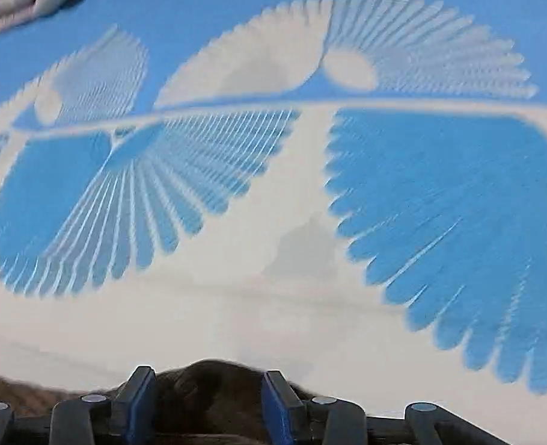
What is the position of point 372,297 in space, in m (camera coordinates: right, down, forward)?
(0.042, 0.030, 0.185)

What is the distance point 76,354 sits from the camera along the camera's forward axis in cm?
21.2

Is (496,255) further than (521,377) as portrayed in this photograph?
Yes

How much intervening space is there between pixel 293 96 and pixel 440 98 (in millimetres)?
95

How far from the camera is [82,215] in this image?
28.2 cm

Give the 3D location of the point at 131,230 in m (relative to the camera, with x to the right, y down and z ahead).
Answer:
(-0.084, 0.004, 0.257)

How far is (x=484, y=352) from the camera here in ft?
0.509

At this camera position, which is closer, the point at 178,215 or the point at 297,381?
the point at 297,381

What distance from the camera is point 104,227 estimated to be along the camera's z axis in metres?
0.266

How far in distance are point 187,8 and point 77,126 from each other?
187 millimetres

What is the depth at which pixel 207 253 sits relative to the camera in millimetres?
228

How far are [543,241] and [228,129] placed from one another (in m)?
0.197

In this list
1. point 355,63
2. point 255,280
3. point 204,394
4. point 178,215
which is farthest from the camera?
point 355,63

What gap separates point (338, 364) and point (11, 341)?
7.71 inches

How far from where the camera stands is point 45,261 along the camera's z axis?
0.266 meters

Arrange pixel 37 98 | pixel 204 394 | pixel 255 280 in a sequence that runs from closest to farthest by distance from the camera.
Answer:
1. pixel 204 394
2. pixel 255 280
3. pixel 37 98

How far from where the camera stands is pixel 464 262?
180mm

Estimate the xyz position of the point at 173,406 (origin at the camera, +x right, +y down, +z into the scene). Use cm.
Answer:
(-3.1, 5.7, 13.0)

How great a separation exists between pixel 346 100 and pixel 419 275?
0.422 ft

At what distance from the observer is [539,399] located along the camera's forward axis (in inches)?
5.36

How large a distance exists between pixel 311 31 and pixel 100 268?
0.239 metres

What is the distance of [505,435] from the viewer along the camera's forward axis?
0.133 metres

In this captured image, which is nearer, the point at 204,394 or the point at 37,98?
the point at 204,394
